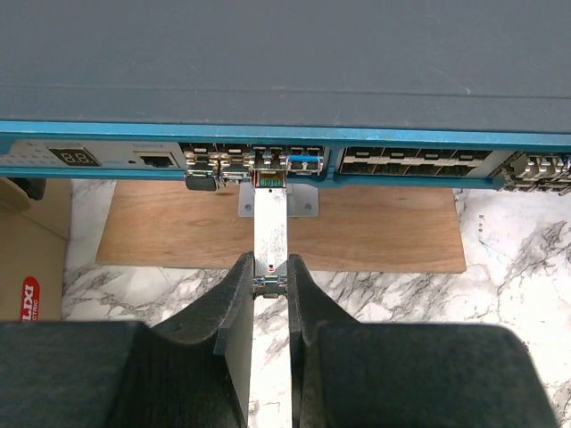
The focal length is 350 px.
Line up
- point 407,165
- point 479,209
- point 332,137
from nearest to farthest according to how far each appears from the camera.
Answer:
1. point 332,137
2. point 407,165
3. point 479,209

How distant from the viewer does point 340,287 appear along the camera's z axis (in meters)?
0.41

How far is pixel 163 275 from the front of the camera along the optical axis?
1.390 feet

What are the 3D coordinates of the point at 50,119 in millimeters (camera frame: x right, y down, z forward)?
(-89, -37, 129)

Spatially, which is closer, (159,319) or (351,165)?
(351,165)

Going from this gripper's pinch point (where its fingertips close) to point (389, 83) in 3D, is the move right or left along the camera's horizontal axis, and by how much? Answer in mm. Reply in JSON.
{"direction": "right", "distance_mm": 46}

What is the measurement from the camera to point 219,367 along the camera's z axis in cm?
6.5

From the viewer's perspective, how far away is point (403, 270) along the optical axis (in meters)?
0.41

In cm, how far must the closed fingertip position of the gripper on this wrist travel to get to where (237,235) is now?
28.4

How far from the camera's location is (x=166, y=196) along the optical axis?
45.4 cm

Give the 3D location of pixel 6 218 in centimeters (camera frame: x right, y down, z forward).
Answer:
(-27.3, 0.1, 33.5)

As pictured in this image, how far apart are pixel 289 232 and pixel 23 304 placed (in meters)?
0.28

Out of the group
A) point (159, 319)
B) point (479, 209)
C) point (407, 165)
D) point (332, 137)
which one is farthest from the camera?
point (479, 209)

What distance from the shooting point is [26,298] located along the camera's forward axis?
345 mm

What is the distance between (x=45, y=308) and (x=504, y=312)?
0.51 meters

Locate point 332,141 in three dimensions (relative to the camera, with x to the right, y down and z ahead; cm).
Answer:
(1.6, -2.8, 12.7)

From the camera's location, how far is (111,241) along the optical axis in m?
0.43

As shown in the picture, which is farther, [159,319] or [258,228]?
[159,319]

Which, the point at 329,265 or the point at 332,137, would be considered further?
the point at 329,265

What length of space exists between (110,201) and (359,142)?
43.2 centimetres

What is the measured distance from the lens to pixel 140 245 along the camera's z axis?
0.43m

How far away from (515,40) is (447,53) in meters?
0.03

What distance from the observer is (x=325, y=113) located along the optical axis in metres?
0.13

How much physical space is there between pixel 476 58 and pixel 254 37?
0.295ft

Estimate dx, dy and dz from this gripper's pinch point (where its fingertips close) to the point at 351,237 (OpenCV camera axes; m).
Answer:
(0.082, 0.004, 0.271)

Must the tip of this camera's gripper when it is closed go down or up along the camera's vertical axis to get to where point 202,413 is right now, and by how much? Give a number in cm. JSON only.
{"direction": "down", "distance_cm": 1.7}

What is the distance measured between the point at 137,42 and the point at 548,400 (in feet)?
0.54
